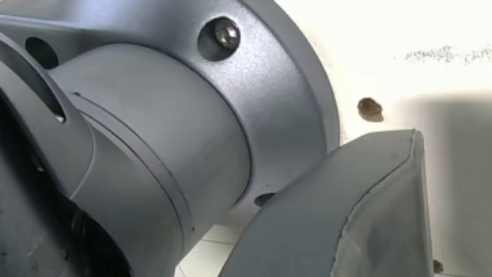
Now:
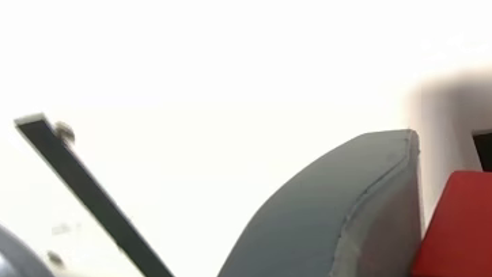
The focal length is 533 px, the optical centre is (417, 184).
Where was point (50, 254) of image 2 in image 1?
[367, 99]
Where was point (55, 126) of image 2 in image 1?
out of view
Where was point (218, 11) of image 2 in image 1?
out of view
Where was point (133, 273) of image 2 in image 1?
out of view
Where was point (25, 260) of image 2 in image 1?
[325, 99]
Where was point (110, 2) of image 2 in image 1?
out of view
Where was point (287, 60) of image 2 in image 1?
out of view
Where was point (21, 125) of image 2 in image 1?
out of view
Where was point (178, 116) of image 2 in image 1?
out of view
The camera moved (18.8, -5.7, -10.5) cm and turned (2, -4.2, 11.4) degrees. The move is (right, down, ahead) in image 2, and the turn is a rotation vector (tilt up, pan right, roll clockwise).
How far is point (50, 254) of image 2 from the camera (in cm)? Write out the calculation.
Same point in image 1: (367, 99)
Lens distortion: small
Corrected for the turn = (367, 99) rotated by (-2, 4.2, -11.4) degrees = (392, 126)
Parallax in x = 392 - 50 = 342 px
Pixels from centre = 392 - 417 = -25 px
Depth = (focal length * move right - pixels from centre * move ahead) / parallax = (533 * 18.8 - (-25) * (-10.5)) / 342 = (10020.4 - 262.5) / 342 = 9757.9 / 342 = 28.5 cm
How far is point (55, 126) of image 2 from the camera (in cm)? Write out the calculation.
Same point in image 1: out of view, so can't triangulate
Estimated depth ~ 21.9 cm
